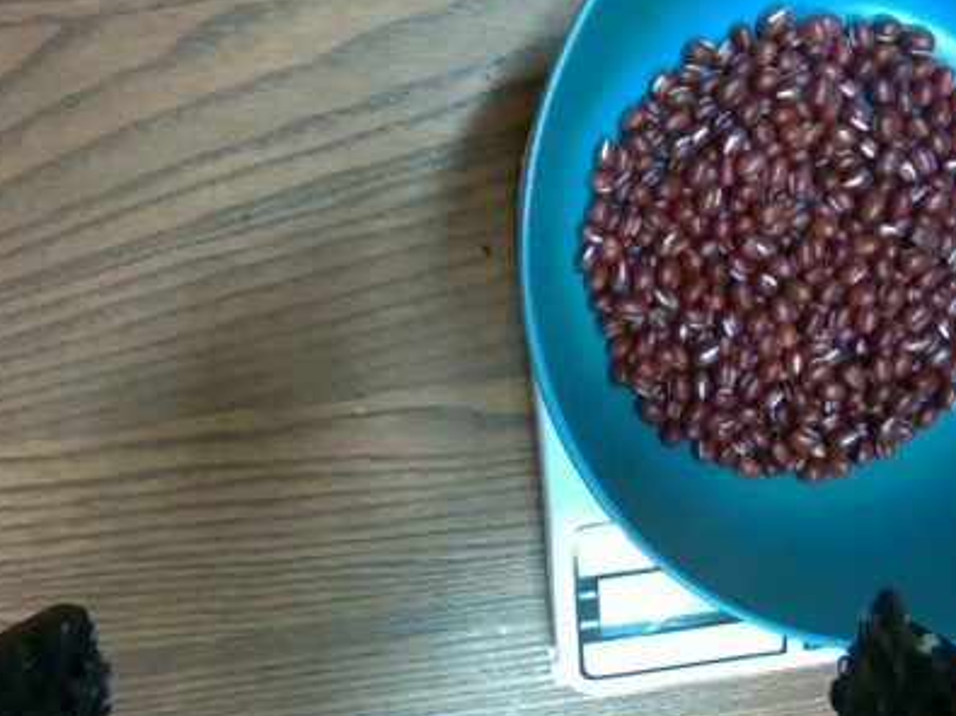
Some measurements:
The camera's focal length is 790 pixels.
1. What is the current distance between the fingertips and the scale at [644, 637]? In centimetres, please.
I'd put it at 16.9 centimetres.
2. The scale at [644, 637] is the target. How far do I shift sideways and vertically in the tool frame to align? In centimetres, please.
Move the gripper 5.0 centimetres to the right and 11.2 centimetres down.
